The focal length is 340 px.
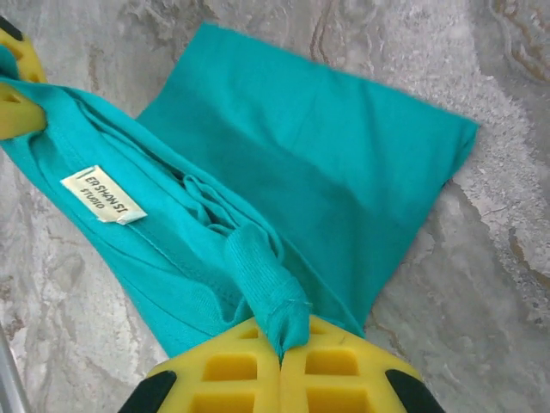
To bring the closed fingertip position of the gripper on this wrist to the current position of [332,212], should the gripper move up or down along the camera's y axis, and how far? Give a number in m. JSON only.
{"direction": "up", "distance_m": 0.032}

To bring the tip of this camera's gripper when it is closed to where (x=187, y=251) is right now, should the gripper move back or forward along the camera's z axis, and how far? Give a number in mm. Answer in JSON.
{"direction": "forward", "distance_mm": 39}

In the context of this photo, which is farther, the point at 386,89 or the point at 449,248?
the point at 386,89

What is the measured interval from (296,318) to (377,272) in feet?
0.37

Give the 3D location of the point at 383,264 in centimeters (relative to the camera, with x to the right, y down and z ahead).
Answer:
(5.6, 3.0, 17.4)

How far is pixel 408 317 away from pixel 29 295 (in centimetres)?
28.2

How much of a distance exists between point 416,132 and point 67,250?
0.886ft

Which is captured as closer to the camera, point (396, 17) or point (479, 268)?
point (479, 268)

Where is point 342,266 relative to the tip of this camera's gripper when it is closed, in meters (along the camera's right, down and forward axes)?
(0.034, -0.004, 0.085)

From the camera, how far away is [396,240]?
0.18 metres

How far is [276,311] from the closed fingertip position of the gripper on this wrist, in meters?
0.02

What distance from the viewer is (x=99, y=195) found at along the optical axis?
0.14 m

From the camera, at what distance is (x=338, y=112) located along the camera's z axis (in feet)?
0.71

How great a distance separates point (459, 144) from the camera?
17.9 centimetres

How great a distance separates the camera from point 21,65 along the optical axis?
0.551ft

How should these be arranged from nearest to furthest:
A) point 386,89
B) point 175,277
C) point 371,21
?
point 175,277 → point 386,89 → point 371,21

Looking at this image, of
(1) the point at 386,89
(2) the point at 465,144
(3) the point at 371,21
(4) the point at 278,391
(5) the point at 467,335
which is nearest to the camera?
(4) the point at 278,391

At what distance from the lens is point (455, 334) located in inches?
6.10

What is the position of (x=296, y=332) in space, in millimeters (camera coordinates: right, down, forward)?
(4, 26, 70)

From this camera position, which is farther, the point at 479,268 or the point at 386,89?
the point at 386,89

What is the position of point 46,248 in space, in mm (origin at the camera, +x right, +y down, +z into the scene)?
(-191, 34, 277)

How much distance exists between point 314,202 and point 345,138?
4.5cm

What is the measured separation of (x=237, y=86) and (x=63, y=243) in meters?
0.19

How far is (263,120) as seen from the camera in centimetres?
23.6

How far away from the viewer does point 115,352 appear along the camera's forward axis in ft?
0.72

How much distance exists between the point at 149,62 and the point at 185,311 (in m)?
0.27

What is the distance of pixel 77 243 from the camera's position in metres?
0.27
